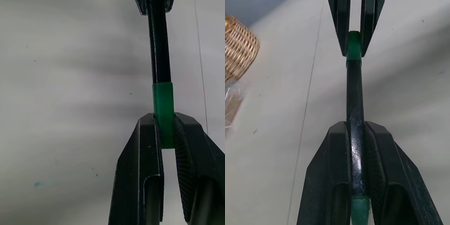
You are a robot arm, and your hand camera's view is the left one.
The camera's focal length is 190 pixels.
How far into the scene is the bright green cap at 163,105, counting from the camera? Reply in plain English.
From the lens, the bright green cap at 163,105 is about 9.3 centimeters away.
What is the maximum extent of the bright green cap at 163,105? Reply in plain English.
In the real world, the longest dimension of the bright green cap at 163,105 is about 3.2 centimeters.
